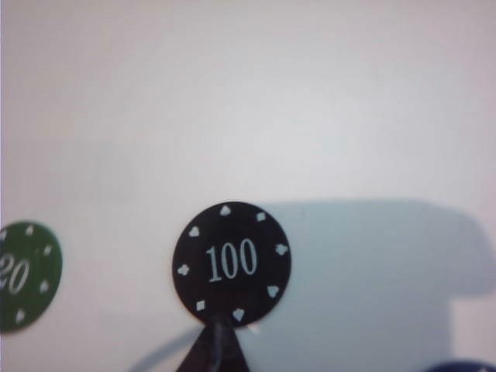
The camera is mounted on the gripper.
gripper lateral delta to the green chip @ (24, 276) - Left by 7.3 centimetres
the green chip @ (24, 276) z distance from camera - 12.6 centimetres
